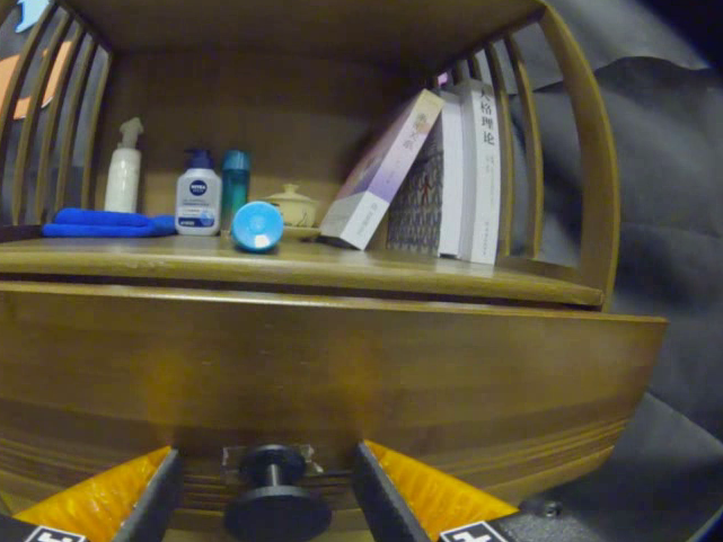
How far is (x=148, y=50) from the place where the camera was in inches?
15.92

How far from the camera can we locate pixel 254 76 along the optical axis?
1.555ft

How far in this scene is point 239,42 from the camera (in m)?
0.44

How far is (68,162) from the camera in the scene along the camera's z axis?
0.33 m

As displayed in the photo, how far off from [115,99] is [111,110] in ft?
0.08

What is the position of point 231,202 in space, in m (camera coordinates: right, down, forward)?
(-0.170, -0.110, 0.461)

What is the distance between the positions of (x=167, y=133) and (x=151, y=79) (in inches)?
4.88

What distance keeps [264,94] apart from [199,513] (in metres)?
0.58

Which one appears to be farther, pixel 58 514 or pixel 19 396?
pixel 19 396

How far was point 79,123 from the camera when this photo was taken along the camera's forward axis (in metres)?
0.35

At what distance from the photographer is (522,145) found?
37.6cm

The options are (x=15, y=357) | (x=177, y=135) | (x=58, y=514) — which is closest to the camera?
(x=58, y=514)

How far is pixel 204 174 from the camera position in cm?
42.7

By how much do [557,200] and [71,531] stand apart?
1117 millimetres

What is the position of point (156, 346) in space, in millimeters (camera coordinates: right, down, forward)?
(-70, 29, 108)

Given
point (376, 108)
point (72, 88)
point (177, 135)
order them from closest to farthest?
point (72, 88), point (177, 135), point (376, 108)

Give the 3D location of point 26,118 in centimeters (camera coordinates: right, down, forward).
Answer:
(-32.2, -20.5, 21.9)

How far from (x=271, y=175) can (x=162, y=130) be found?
184 millimetres

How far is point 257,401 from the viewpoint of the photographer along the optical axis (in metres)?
0.12

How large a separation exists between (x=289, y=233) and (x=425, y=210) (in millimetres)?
174

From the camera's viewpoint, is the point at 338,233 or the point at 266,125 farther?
the point at 266,125

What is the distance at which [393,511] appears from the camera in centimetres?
8.7

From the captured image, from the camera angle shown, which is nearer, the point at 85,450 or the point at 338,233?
the point at 85,450
